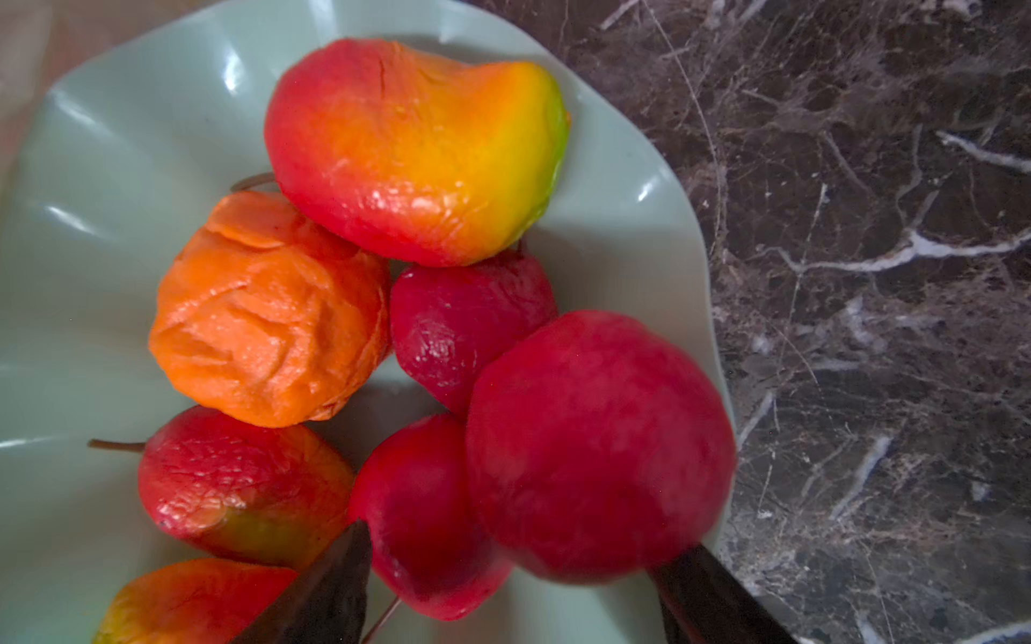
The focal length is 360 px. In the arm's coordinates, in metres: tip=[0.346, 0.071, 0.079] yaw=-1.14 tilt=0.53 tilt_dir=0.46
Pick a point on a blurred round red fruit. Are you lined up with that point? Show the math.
Blurred round red fruit: pixel (596, 446)
Where the gripper would land: (513, 536)
Gap right in the picture ≈ 0.017 m
Gap up in the picture ≈ 0.027 m
Picture right, in the arm's axes = (cos(yaw), sin(yaw)) = (cos(-1.14), sin(-1.14)) = (0.418, -0.909)
Picture up, in the arm's axes = (-sin(yaw), cos(yaw)) = (0.909, 0.418)
Move = gap right · picture right + gap up · picture up = 0.017 · (0.418, -0.909) + 0.027 · (0.909, 0.418) = (0.032, -0.004) m
Target = tip + move = (0.346, 0.071) + (0.032, -0.004) = (0.378, 0.067) m
Distance to move = √(0.032² + (-0.004)²) = 0.032 m
Lined up (within 0.02 m)? 0.032 ≥ 0.02, so no
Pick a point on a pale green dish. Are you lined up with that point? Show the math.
Pale green dish: pixel (111, 167)
Where the gripper would land: (513, 536)
Gap right in the picture ≈ -0.128 m
Gap up in the picture ≈ 0.100 m
Picture right, in the arm's axes = (cos(yaw), sin(yaw)) = (cos(-1.14), sin(-1.14)) = (0.418, -0.909)
Picture up, in the arm's axes = (-sin(yaw), cos(yaw)) = (0.909, 0.418)
Move = gap right · picture right + gap up · picture up = -0.128 · (0.418, -0.909) + 0.100 · (0.909, 0.418) = (0.037, 0.158) m
Target = tip + move = (0.346, 0.071) + (0.037, 0.158) = (0.383, 0.229) m
Distance to move = √(0.037² + 0.158²) = 0.162 m
Lined up (within 0.02 m)? 0.162 ≥ 0.02, so no
